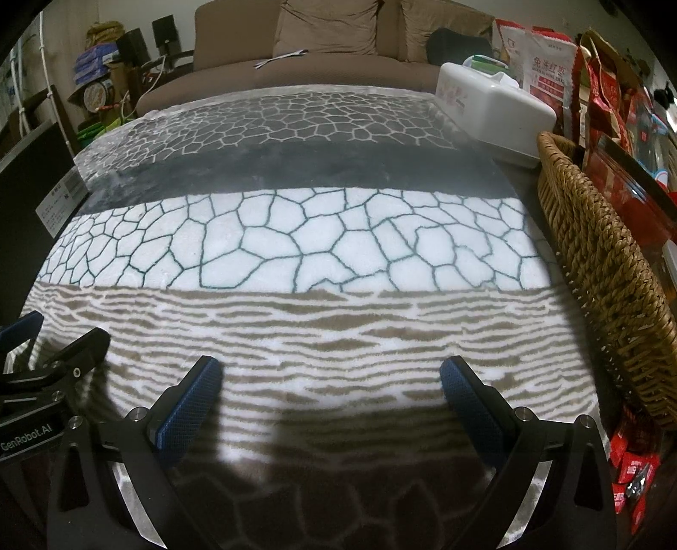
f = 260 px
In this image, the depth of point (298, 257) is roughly 15 cm.
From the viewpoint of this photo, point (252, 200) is 18 cm away.
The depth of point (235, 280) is 14 cm.
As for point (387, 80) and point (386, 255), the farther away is point (387, 80).
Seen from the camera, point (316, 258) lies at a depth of 15 cm.
